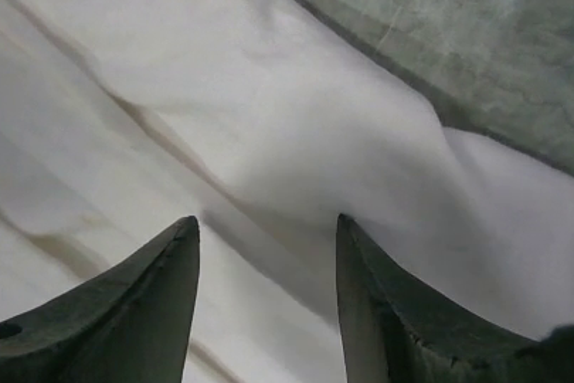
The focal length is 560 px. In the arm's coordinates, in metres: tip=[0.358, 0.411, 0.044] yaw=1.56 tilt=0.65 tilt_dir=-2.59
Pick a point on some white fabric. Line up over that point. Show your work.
White fabric: pixel (20, 19)
Going straight down, the gripper lands at: (278, 218)
Gap right in the picture ≈ -0.083 m
Gap up in the picture ≈ 0.053 m
Picture right, in the arm's axes = (cos(yaw), sin(yaw)) = (cos(1.56), sin(1.56)) = (0.011, 1.000)
Picture up, in the arm's axes = (-sin(yaw), cos(yaw)) = (-1.000, 0.011)
Move = gap right × picture right + gap up × picture up = -0.083 × (0.011, 1.000) + 0.053 × (-1.000, 0.011) = (-0.054, -0.082) m
New position = tip + move = (0.358, 0.411) + (-0.054, -0.082) = (0.304, 0.329) m
Length of the move = √((-0.054)² + (-0.082)²) = 0.098 m
Already lined up (within 0.02 m)? 0.098 ≥ 0.02, so no
